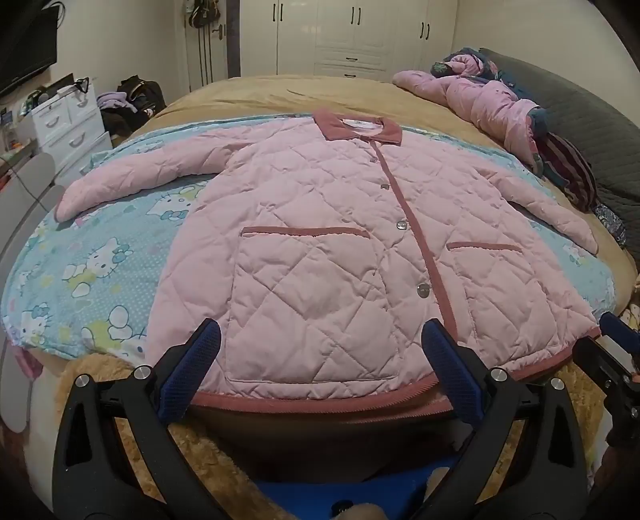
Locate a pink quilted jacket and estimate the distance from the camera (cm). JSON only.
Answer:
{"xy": [328, 256], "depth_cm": 24.3}

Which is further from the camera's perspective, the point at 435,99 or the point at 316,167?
the point at 435,99

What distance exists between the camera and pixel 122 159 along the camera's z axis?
0.39 meters

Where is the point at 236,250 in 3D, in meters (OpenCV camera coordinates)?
(-0.085, -0.005, 0.242)

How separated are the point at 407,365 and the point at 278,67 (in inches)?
110.75

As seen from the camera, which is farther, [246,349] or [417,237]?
[417,237]

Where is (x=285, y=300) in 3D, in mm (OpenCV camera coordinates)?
(-30, 40, 211)

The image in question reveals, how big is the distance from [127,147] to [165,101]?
254.9 centimetres

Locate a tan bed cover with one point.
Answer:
[280, 92]

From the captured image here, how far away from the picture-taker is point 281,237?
25.8 cm

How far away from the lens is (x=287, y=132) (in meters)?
0.48

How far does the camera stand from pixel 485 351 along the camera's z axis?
18.6cm

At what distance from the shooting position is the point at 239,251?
242 millimetres

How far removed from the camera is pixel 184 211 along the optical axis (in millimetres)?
330

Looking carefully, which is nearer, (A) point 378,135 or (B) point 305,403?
(B) point 305,403

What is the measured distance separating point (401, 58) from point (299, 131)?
258.4 centimetres

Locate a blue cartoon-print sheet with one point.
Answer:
(100, 272)

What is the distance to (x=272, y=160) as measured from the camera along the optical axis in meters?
0.40

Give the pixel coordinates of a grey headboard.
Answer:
(580, 120)

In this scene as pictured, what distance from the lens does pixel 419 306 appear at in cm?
22.0

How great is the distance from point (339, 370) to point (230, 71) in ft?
10.00
